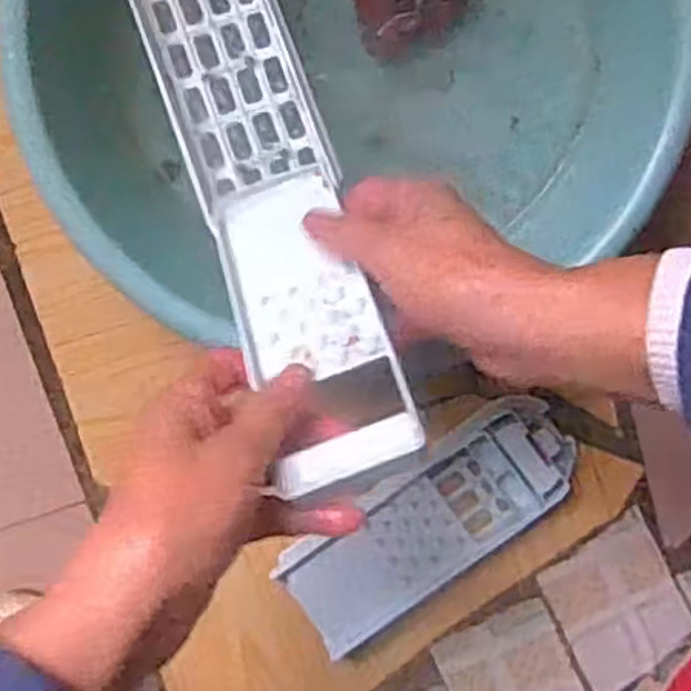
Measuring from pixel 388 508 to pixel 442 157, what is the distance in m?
0.214

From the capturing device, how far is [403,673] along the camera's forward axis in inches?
24.06

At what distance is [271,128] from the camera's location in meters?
0.444

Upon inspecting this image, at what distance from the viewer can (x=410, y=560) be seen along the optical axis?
0.580 meters

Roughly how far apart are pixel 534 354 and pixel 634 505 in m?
0.292

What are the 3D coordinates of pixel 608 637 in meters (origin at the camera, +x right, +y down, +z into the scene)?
(0.163, 0.177, 0.606)

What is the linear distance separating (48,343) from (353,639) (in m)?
0.259

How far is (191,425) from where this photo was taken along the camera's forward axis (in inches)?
13.73

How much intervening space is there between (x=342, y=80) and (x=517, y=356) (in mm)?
244

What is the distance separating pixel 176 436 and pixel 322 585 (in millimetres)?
268

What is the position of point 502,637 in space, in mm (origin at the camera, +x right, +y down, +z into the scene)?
(97, 177, 605)

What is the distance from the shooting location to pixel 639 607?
60.2 centimetres

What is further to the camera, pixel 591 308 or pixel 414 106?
pixel 414 106

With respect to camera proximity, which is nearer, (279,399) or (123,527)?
(123,527)

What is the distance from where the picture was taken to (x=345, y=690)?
0.614 m

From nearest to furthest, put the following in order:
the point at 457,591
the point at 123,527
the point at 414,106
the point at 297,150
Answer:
1. the point at 123,527
2. the point at 297,150
3. the point at 414,106
4. the point at 457,591

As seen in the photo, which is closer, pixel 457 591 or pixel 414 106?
pixel 414 106

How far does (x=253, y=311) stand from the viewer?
409mm

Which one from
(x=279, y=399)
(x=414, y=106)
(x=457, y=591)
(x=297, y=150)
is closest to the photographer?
(x=279, y=399)

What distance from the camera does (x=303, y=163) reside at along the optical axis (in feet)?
1.454

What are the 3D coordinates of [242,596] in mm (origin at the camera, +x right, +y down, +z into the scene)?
(-65, 154, 607)

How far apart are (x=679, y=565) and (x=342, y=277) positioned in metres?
0.322

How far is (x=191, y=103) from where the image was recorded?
44.4cm
